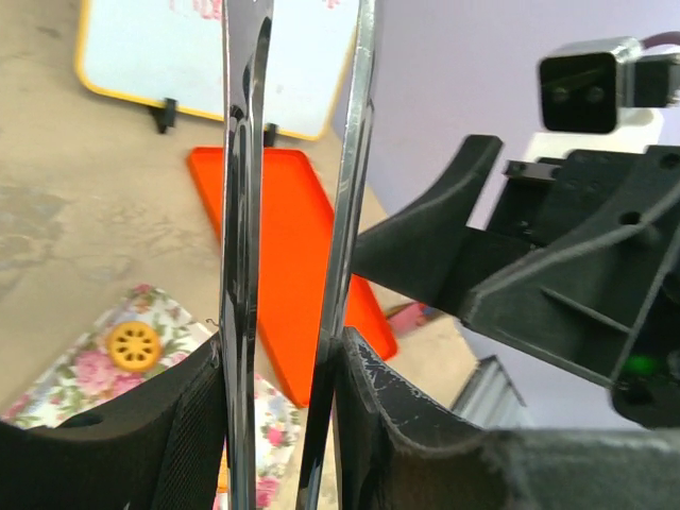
(1) Measure the straight-line distance from the spot at pixel (565, 187) to the spot at pixel (145, 130). [cm] Round it. Just the number.
Solution: 44
(2) Which has the larger distance to the camera, the spot at pixel (145, 130) or the spot at pixel (459, 24)?
Solution: spot at pixel (459, 24)
(3) When you look at this photo, can you tell me which of the two, the spot at pixel (44, 209) or the spot at pixel (429, 262), is positioned farther away from the camera that took it?
Solution: spot at pixel (44, 209)
